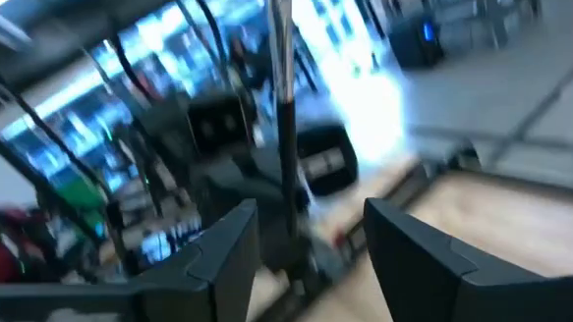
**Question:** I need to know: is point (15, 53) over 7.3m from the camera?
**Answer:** no

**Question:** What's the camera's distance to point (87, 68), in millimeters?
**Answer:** Estimated at 3574mm.

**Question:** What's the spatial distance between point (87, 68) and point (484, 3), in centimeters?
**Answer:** I'd say 413.1cm.

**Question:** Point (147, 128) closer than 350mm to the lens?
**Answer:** yes

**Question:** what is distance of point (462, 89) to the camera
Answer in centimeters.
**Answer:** 267.0cm from the camera.

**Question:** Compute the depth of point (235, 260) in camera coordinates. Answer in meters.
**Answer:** It's about 0.072m away.

